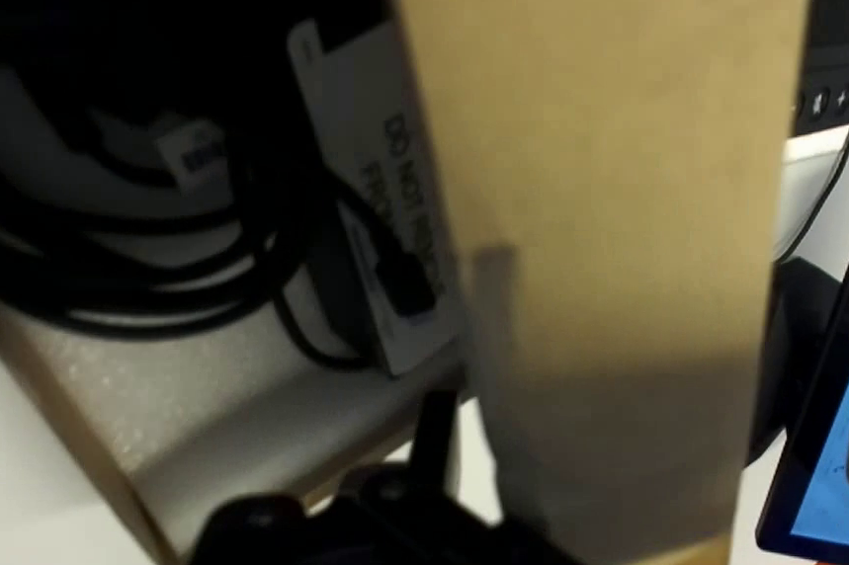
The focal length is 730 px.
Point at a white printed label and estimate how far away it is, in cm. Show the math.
Position in the image: (193, 152)
Endpoints: (182, 126), (210, 179)
Apparent size = sqrt((210 - 182)^2 + (179 - 126)^2) = 60 px
Actual size ≈ 1.5 cm
Depth = focal length * actual size / apparent size = 730 * 1.5 / 60 = 18.2 cm
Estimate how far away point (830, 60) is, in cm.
27.6
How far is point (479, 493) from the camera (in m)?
0.370
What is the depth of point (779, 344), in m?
0.467
